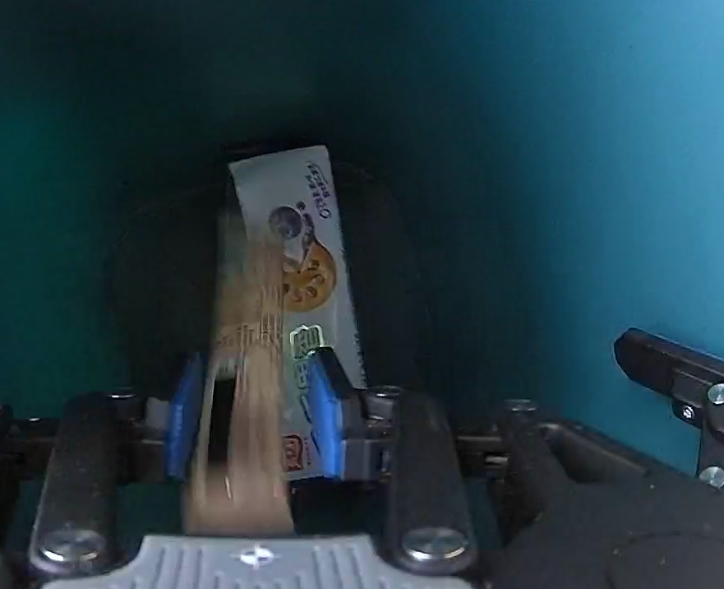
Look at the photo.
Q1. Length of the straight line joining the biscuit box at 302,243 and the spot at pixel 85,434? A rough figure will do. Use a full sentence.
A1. The actual distance between the biscuit box at 302,243 and the spot at pixel 85,434 is close to 191 millimeters.

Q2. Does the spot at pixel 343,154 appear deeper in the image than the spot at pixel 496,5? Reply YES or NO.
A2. YES

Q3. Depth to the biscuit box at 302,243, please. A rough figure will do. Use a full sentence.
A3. The biscuit box at 302,243 lies at roughly 268 millimeters from the camera.

